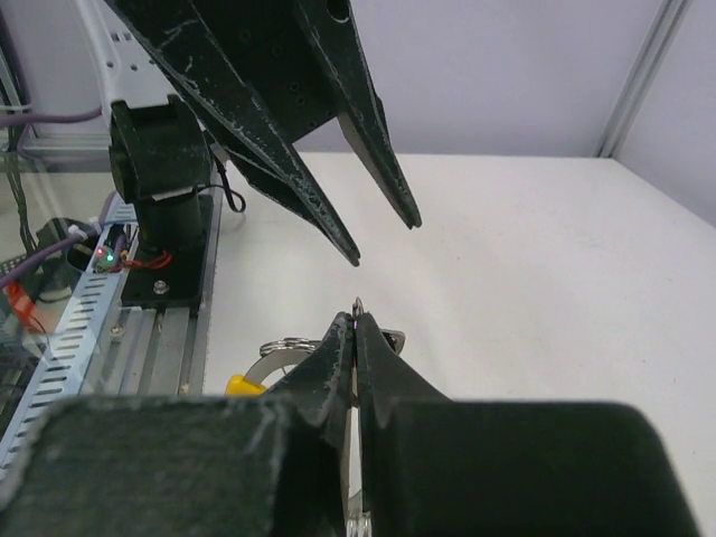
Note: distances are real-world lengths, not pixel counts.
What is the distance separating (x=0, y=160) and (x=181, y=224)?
1.301 ft

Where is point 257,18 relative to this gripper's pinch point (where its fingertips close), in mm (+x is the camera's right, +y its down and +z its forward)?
(-37, -112, 12)

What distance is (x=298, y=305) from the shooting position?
418 mm

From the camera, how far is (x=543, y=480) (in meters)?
0.031

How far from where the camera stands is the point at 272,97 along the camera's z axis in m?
0.185

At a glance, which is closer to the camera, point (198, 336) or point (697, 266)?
point (198, 336)

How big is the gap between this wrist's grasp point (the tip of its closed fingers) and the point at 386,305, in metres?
0.284

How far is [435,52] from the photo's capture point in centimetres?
69.3

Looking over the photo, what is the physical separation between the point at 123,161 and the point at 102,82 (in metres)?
0.067

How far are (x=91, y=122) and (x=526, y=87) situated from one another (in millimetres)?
719

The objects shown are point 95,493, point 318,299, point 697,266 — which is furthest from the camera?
point 697,266

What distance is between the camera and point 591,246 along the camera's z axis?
0.559 meters

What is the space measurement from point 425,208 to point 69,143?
535 millimetres

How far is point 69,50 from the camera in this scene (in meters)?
0.607

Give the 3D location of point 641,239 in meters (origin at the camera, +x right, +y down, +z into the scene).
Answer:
(0.383, -0.043, 0.586)

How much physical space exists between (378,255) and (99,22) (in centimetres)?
33.4

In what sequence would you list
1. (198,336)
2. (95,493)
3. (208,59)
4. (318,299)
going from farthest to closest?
1. (318,299)
2. (198,336)
3. (208,59)
4. (95,493)

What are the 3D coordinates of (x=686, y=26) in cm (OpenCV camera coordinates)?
(52.2, -39.2, 69.0)

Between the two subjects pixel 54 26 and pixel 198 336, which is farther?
pixel 54 26

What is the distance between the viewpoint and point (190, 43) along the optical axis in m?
0.138

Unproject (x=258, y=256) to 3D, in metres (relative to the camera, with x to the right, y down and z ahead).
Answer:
(-0.109, -0.016, 0.473)

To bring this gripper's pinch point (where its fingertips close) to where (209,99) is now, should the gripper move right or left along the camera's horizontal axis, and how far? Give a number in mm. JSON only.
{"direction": "left", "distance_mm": 49}

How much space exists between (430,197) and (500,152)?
0.294 metres

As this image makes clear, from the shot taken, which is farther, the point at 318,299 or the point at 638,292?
the point at 638,292

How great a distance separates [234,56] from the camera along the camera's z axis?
166mm

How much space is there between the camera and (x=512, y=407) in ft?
0.112

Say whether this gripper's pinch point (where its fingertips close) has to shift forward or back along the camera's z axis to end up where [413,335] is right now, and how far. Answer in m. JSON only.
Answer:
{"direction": "forward", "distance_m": 0.255}
